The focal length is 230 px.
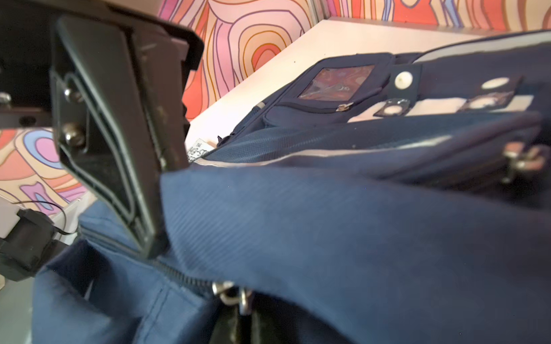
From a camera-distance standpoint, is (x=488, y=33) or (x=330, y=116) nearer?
(x=330, y=116)

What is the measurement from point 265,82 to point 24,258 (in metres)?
0.541

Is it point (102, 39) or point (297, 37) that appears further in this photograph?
point (297, 37)

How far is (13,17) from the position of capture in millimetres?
61

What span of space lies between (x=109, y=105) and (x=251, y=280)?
66 millimetres

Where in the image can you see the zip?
(178, 275)

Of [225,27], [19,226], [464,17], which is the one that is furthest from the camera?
[225,27]

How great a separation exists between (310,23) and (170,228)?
0.756 m

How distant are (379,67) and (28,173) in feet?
2.810

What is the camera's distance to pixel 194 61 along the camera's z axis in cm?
12.7

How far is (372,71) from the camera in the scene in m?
0.358

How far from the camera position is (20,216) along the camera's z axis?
1.019ft

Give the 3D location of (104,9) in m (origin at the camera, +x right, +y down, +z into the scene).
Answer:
(-0.067, -0.060, 0.079)

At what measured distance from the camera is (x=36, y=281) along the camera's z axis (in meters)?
0.094

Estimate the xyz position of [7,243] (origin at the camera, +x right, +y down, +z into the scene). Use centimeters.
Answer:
(-39.5, 10.0, 28.6)

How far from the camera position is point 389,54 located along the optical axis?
0.373 m

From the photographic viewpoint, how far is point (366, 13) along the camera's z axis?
1.768 ft

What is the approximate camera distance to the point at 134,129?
0.066 m
